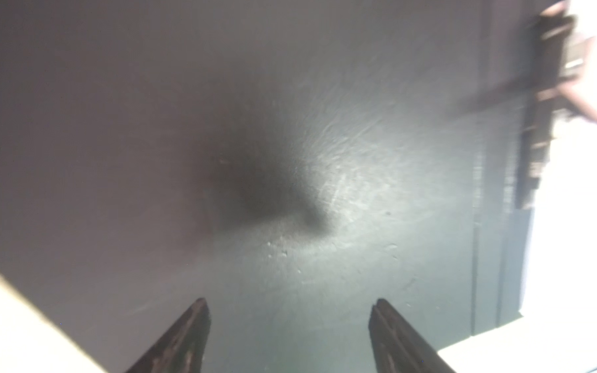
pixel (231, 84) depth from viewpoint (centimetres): 9
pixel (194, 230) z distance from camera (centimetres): 10
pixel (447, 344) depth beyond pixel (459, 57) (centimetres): 8
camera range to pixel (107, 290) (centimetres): 11
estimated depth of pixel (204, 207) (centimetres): 10
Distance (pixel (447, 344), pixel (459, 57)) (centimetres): 19
